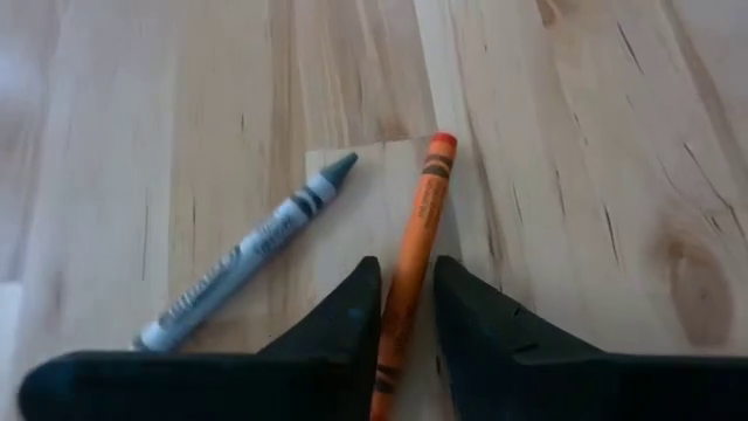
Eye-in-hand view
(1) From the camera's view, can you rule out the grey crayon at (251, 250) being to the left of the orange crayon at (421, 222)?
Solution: no
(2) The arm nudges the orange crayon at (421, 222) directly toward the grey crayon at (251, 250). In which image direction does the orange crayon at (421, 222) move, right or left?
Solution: left
